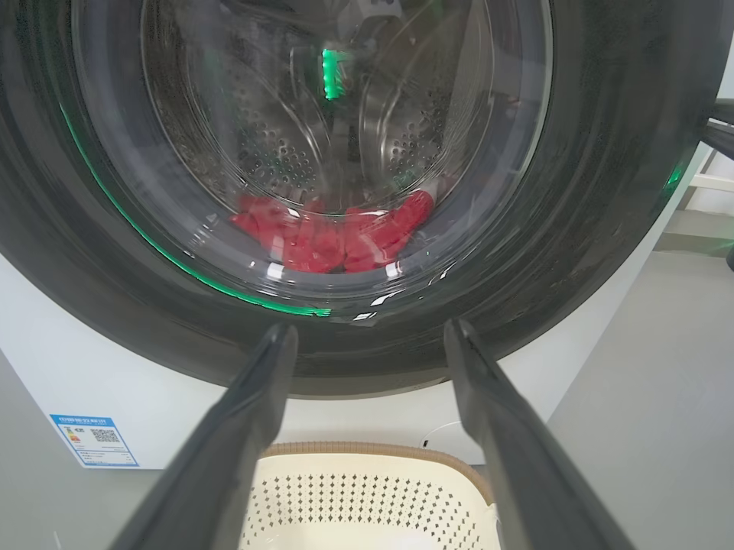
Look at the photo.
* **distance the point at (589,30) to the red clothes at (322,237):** 253 mm
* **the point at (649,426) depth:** 628 mm
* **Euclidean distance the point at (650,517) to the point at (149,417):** 685 mm
